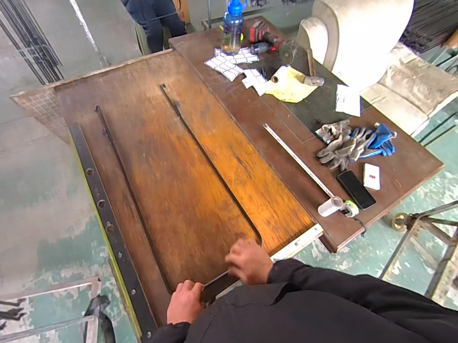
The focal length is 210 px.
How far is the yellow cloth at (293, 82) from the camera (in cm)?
108.7
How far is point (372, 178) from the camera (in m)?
0.834
